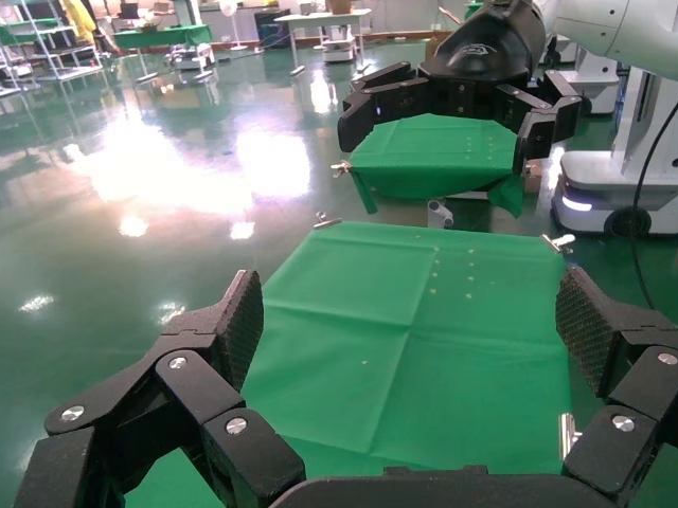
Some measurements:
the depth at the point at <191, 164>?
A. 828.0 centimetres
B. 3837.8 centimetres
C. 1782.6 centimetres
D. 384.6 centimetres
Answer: D
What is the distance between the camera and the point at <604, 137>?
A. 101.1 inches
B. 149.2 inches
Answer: B
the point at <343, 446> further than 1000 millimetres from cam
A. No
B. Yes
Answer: A
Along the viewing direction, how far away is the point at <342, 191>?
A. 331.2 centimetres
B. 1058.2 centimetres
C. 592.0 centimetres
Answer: A
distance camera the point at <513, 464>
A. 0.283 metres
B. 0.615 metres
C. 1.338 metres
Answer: B
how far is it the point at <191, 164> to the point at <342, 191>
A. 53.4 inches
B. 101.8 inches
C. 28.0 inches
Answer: A
